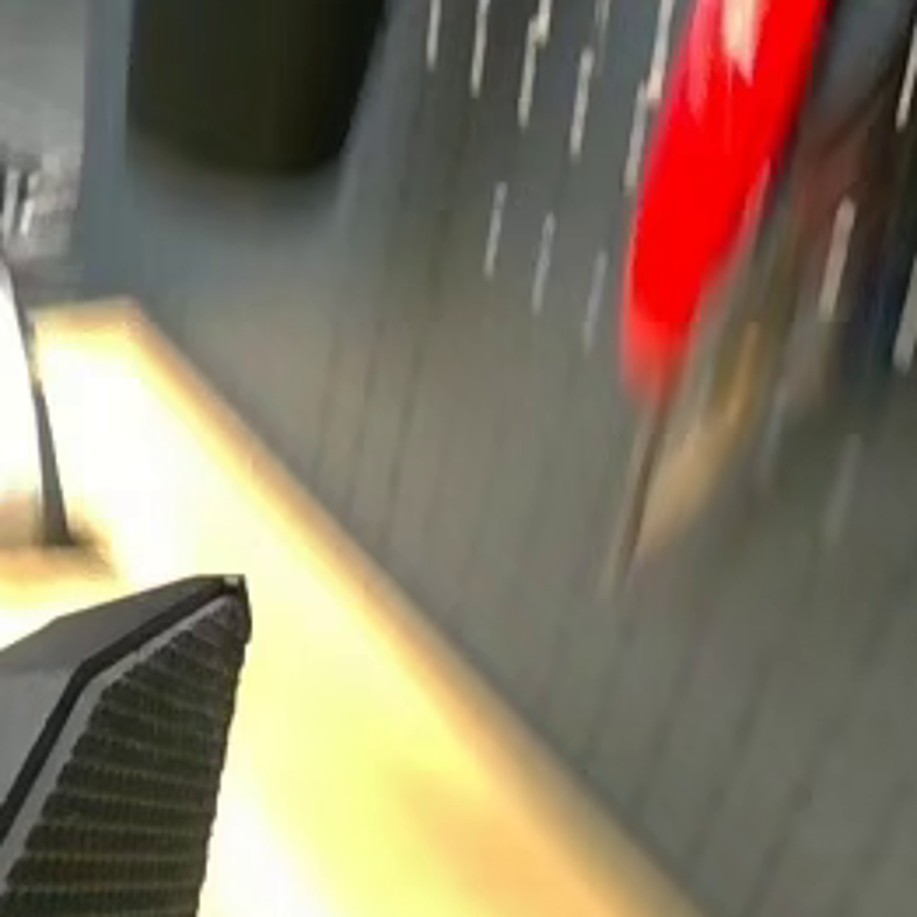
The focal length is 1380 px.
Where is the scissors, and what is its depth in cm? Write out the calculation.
Position in the image: (733, 85)
Edges: (646, 176), (760, 211)
Size in pixels = sqrt((760 - 646)^2 + (211 - 176)^2) = 119 px
True size: about 2.5 cm
Depth = focal length * true size / size in pixels = 1380 * 2.5 / 119 = 29.0 cm
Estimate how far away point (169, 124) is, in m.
0.349
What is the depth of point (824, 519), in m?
0.323
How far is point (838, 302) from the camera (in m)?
0.283
